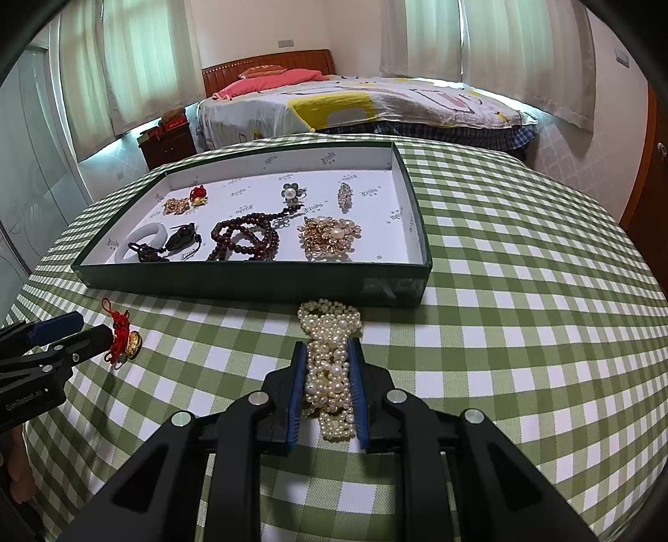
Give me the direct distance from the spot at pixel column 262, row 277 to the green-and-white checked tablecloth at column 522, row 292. Around 174 millimeters.
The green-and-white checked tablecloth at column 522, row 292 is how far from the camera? Around 142 millimeters.
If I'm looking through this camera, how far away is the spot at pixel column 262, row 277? Around 137 millimeters.
